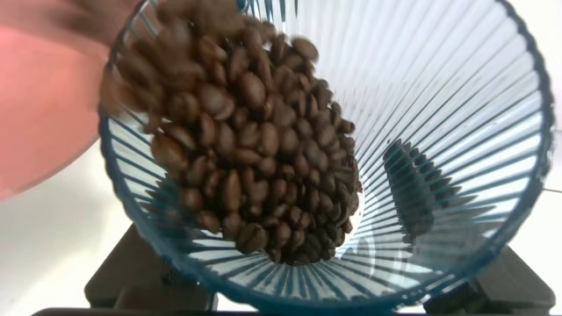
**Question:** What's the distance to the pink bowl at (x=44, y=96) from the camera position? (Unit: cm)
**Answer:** 11.3 cm

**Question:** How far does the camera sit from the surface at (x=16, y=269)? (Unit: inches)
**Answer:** 6.3 in

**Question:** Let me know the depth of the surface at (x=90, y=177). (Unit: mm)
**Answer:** 203 mm

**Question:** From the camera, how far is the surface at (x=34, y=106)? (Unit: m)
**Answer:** 0.111 m

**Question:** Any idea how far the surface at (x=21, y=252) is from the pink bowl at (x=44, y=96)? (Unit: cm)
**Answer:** 10.6 cm

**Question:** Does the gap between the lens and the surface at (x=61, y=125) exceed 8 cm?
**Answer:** Yep

